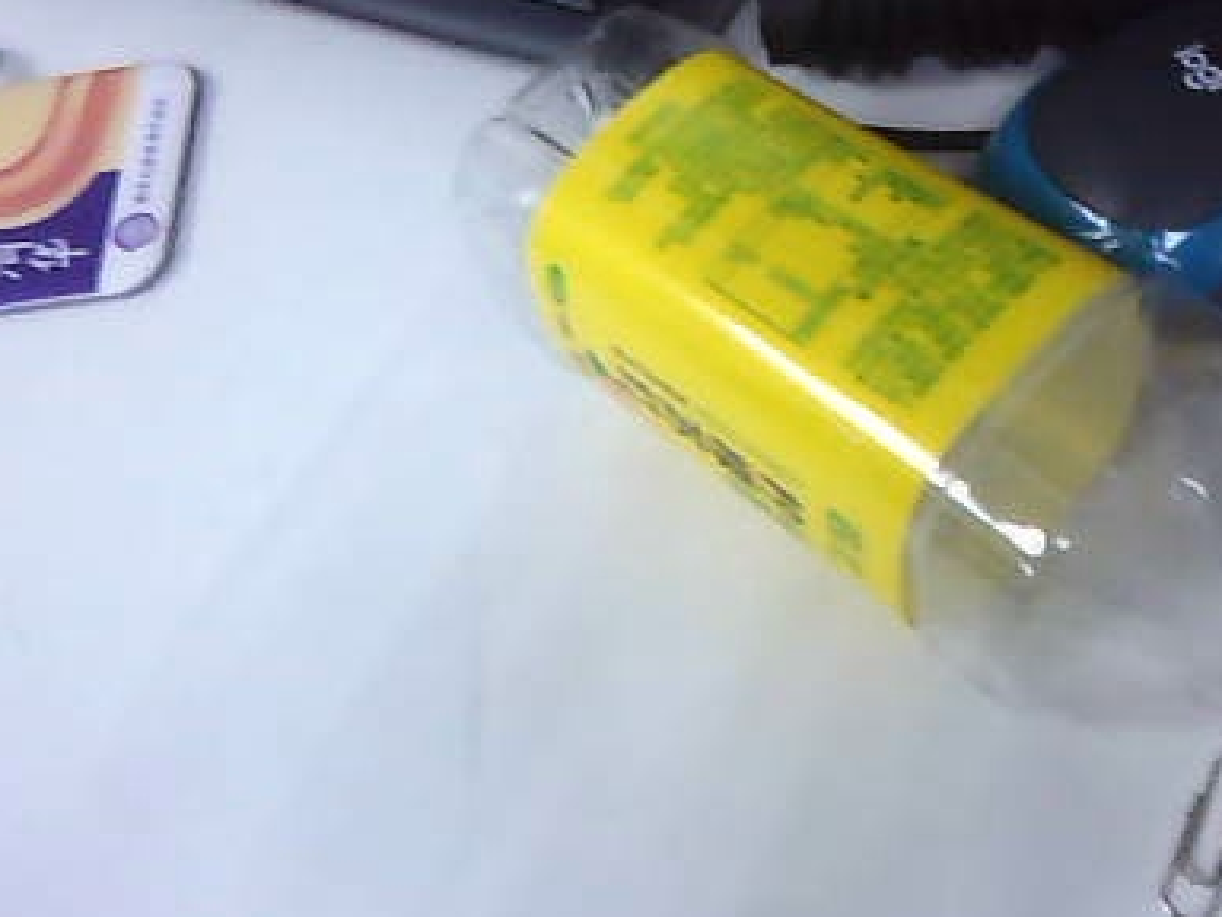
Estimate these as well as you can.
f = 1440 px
Q: Determine the physical width of the yellow label located at (806, 300).
a) 57 mm
b) 31 mm
A: a
Q: What's the 3D distance the yellow label located at (806, 300) to the paper clip located at (1194, 880)?
a) 68 mm
b) 104 mm
c) 160 mm
d) 245 mm
A: b
Q: Need depth of the paper clip located at (1194, 880) from the camera.
a) 780 mm
b) 218 mm
c) 412 mm
d) 115 mm
A: b
